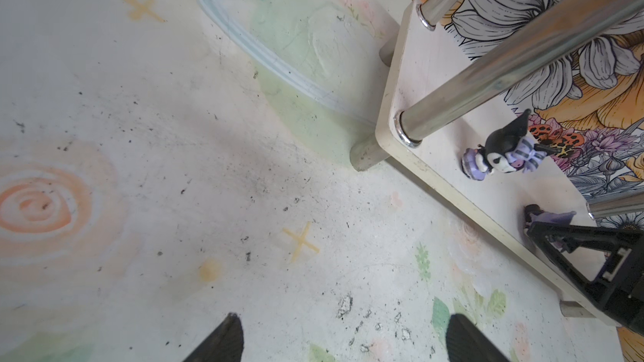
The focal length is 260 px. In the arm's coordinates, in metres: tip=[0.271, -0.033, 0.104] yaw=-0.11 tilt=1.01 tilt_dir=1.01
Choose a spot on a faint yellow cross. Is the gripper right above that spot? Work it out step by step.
Faint yellow cross: pixel (301, 241)
Spot straight below the gripper: (260, 321)
Offset right in the image ≈ 0.025 m
Offset up in the image ≈ 0.050 m
Image right, in the arm's axes = (cos(yaw), sin(yaw)) = (cos(-0.11), sin(-0.11)) = (0.994, -0.110)
Image up, in the arm's axes = (-sin(yaw), cos(yaw)) = (0.110, 0.994)
Move = offset right × image right + offset up × image up = 0.025 × (0.994, -0.110) + 0.050 × (0.110, 0.994) = (0.030, 0.047) m
Target = tip + move = (0.271, -0.033) + (0.030, 0.047) = (0.301, 0.014) m
Length of the move = √(0.030² + 0.047²) = 0.056 m
Lined up (within 0.02 m)? 0.056 ≥ 0.02, so no
